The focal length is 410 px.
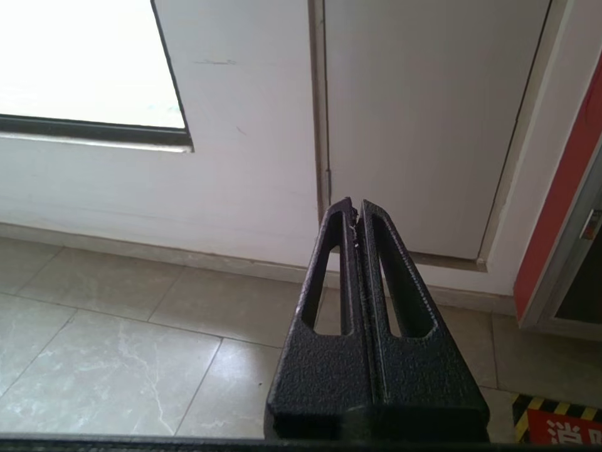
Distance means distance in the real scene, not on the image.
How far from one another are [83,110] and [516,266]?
58.67 inches

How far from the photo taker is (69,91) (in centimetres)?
136.8

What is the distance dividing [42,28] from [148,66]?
0.335m

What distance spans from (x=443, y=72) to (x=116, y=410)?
1.301m

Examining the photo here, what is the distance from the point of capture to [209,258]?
160.8 cm

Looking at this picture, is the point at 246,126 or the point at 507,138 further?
the point at 246,126

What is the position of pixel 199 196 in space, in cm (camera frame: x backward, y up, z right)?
(-141.6, 9.9, -34.1)

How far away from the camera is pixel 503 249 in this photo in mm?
1211

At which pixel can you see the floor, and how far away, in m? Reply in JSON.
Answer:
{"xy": [73, 326], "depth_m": 1.492}

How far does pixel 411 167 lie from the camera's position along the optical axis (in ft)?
3.808

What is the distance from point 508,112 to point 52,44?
131.2 centimetres

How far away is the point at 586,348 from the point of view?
1.237 meters

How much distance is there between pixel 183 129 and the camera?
1338mm

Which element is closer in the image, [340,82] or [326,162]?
[340,82]

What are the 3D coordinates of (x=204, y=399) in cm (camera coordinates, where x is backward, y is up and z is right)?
(-123.3, -51.8, -28.8)

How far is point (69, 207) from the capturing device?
164.7cm

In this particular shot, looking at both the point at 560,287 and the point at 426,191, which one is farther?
the point at 426,191

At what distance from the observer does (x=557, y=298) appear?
1.044 m
